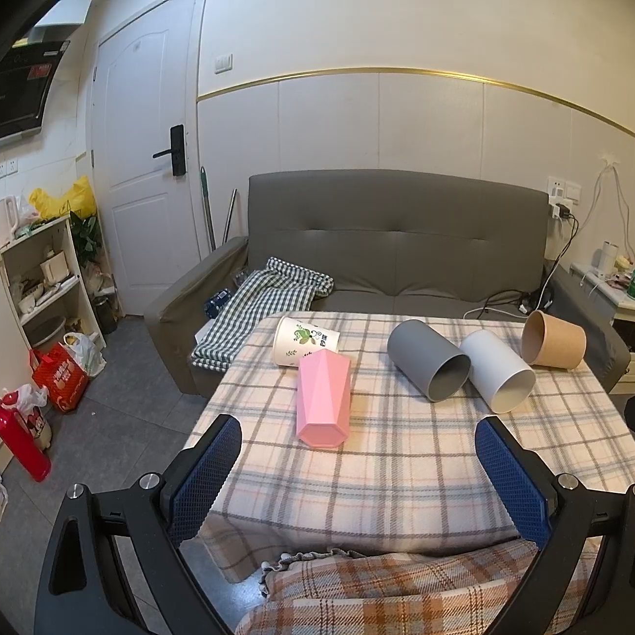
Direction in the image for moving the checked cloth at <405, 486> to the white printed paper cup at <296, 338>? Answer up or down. up
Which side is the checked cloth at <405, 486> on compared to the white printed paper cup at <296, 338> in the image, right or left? right
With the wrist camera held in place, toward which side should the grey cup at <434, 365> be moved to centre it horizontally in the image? left
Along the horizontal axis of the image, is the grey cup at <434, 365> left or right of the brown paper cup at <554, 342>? left
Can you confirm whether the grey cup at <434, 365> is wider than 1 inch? Yep
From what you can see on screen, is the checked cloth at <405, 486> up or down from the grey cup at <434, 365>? down
